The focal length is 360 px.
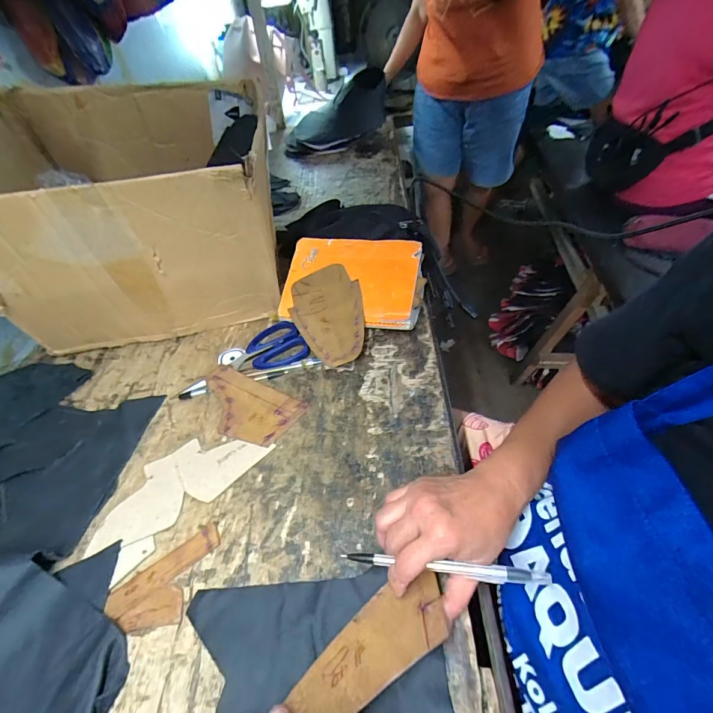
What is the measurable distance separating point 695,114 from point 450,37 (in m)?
0.692

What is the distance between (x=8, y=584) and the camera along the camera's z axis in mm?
313

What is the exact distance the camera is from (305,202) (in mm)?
826

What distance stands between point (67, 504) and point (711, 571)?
0.536 metres

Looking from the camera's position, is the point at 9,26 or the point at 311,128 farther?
the point at 311,128

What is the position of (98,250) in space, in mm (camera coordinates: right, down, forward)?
(-296, -121, 418)

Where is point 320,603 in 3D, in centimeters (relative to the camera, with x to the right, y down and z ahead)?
(-3.1, 20.7, 30.6)

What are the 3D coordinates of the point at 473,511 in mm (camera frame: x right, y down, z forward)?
(89, 118, 277)

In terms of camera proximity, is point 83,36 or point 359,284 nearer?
point 359,284

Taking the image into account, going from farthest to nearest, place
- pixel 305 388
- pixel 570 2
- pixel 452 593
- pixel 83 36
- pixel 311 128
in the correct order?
1. pixel 570 2
2. pixel 311 128
3. pixel 83 36
4. pixel 305 388
5. pixel 452 593

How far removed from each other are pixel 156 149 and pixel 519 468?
75.8cm

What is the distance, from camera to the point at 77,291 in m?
0.452

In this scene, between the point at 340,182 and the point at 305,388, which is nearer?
the point at 305,388

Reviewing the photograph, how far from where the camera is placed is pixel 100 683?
280 mm

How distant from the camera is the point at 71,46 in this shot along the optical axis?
24.00 inches

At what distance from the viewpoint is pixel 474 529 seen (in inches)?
10.55

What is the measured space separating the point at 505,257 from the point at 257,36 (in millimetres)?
1404

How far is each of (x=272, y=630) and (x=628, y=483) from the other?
0.288 m

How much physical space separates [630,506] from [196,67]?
5.190 feet

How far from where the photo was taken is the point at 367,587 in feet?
1.016

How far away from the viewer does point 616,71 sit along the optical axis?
1446 mm

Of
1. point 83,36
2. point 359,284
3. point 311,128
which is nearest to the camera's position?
point 359,284

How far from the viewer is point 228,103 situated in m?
0.615
